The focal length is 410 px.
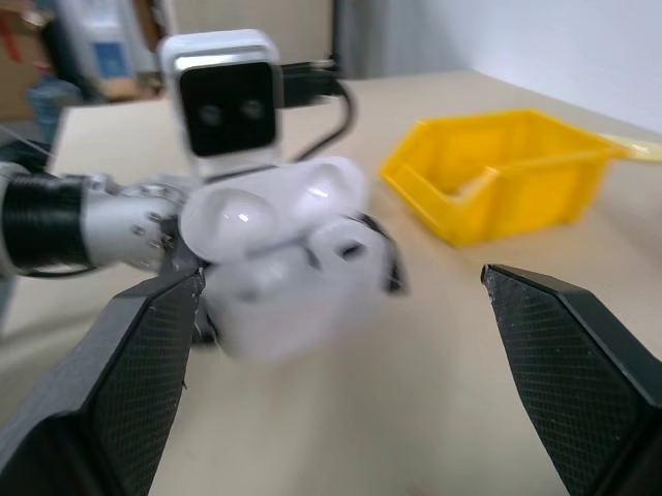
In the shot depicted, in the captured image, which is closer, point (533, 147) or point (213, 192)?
point (213, 192)

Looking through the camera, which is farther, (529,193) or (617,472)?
(529,193)

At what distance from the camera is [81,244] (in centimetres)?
23.0

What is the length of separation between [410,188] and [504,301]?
291 mm

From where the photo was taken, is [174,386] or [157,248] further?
[157,248]

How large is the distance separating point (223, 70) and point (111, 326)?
0.414ft

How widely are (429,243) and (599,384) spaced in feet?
0.953

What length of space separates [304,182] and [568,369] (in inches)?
4.59

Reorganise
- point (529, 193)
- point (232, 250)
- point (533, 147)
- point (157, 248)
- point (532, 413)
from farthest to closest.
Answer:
point (533, 147), point (529, 193), point (157, 248), point (232, 250), point (532, 413)

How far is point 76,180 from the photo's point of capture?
240 mm

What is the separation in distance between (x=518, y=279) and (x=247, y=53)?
0.138 m

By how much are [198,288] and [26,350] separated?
0.230 metres

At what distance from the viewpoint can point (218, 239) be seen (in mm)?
145

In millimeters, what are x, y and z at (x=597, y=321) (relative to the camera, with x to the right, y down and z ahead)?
(46, 12, 69)

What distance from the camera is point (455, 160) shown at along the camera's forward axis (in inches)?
16.59

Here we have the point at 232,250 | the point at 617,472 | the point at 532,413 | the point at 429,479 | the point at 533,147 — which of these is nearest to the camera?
the point at 617,472

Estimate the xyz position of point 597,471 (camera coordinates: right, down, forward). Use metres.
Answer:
(0.042, 0.035, 0.064)

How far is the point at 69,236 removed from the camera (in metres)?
0.227

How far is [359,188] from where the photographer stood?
17.3 cm

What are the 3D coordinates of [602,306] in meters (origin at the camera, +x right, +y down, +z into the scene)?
(0.049, 0.010, 0.073)

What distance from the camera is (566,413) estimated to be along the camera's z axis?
7.1 centimetres

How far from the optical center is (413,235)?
1.174ft

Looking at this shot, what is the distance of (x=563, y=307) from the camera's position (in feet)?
0.240
